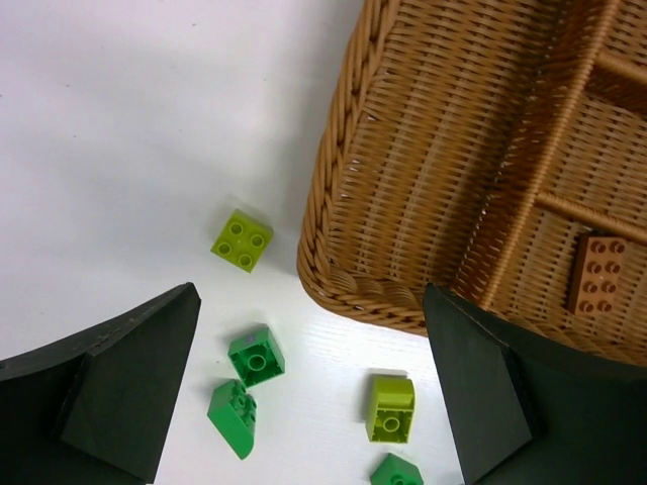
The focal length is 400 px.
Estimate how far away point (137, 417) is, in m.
0.102
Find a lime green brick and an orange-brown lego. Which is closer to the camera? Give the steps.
Lime green brick: at (244, 239), depth: about 26.9 cm
Orange-brown lego: at (598, 263), depth: about 29.8 cm
Compare the depths: 26.9 < 29.8
Closer to the camera: lime green brick
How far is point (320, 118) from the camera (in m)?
0.272
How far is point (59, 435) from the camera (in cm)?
7.2
